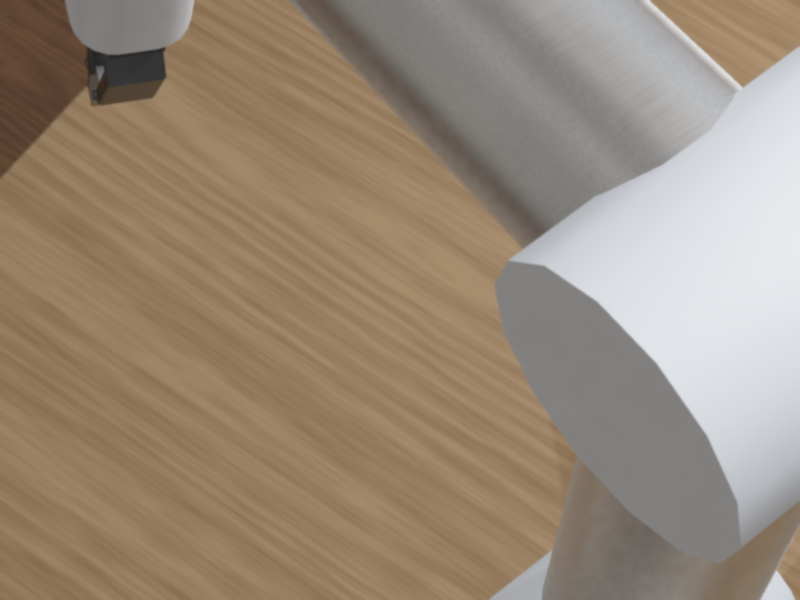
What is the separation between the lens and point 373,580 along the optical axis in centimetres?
118.5

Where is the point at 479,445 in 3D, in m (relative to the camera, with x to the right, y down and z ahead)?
(0.040, 0.073, 1.217)

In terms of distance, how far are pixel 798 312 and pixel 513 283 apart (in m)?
0.081

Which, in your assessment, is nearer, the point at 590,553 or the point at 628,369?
the point at 628,369

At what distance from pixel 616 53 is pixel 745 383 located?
11.2 cm

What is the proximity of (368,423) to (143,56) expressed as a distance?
0.963 ft

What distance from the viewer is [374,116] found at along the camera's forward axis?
130.7cm

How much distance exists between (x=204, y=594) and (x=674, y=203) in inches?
23.77

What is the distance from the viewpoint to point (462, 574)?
118.5 cm

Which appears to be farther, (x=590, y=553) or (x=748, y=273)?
(x=590, y=553)

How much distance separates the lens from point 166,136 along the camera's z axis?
130.4cm

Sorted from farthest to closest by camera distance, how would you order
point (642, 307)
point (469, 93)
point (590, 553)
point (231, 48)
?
1. point (231, 48)
2. point (590, 553)
3. point (469, 93)
4. point (642, 307)

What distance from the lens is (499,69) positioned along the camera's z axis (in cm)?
67.8

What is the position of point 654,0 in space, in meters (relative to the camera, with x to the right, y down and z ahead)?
(0.140, -0.165, 1.339)

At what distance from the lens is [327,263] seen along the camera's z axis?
1.266 metres

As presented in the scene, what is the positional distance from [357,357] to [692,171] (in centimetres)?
61.8

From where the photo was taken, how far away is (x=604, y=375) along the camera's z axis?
0.637 metres

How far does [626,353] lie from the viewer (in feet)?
2.015

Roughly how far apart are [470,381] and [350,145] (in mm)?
153

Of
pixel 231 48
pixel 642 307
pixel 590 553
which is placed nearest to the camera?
pixel 642 307

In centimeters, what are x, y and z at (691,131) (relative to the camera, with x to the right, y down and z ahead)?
(7.8, -4.5, 65.1)

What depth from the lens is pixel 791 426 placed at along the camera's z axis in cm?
61.5
